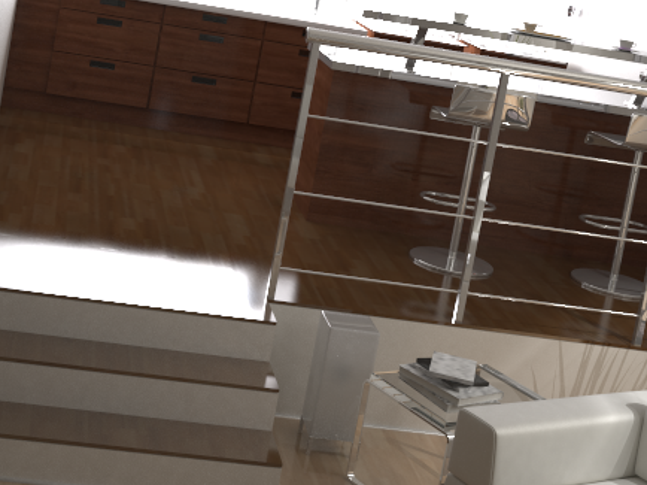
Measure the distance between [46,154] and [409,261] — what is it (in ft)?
6.56

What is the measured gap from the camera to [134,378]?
15.0ft

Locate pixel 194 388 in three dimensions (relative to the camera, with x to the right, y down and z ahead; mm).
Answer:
(-442, 488, 4609)

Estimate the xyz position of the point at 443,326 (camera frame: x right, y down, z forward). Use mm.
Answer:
(466, 314, 5259)

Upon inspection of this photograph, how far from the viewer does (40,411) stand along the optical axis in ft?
14.7

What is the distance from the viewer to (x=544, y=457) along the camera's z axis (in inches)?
160

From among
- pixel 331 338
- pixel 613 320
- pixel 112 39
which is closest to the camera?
pixel 331 338

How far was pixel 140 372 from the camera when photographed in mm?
4567

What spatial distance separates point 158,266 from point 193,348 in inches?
20.5

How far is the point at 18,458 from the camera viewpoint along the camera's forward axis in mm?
4298

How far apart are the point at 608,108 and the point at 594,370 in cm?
160

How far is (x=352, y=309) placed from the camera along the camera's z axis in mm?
5181

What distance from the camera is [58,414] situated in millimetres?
4489

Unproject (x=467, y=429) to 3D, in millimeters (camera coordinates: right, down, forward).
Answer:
(419, 533, 4017)

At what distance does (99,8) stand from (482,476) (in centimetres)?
449

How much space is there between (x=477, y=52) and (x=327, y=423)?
3.83m

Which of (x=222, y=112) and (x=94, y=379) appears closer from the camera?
(x=94, y=379)

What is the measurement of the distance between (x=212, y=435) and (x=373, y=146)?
2.17 meters

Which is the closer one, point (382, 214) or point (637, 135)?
point (637, 135)

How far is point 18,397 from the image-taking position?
4.51 m

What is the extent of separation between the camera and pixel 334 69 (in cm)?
618

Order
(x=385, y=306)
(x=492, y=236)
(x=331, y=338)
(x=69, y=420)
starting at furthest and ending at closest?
(x=492, y=236)
(x=385, y=306)
(x=331, y=338)
(x=69, y=420)

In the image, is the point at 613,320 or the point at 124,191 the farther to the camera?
the point at 124,191
